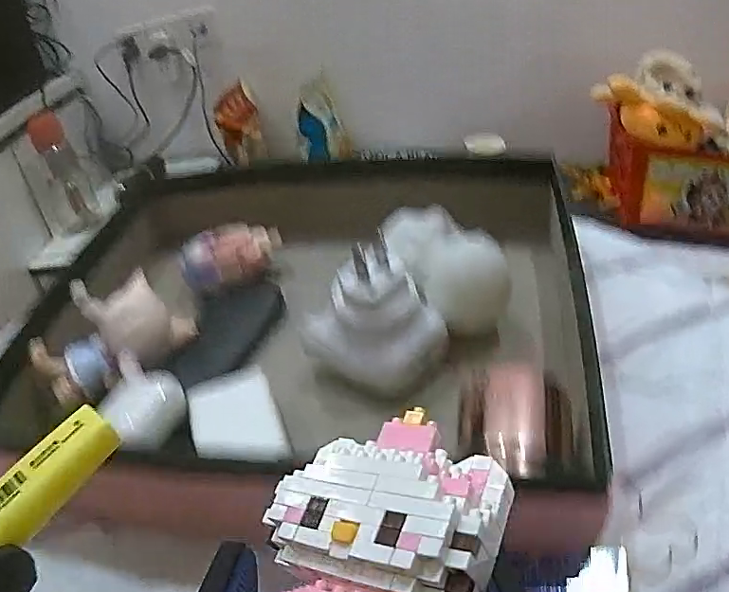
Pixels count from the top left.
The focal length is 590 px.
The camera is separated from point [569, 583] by 7 in.
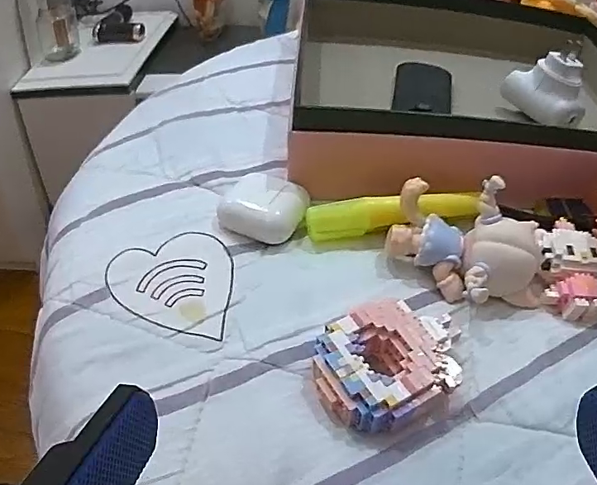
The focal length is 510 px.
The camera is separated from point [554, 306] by 9 in.
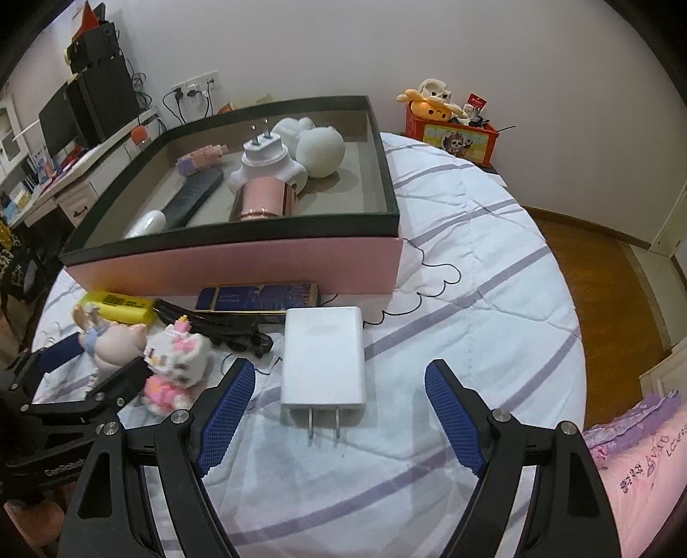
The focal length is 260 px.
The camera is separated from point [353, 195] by 8 in.
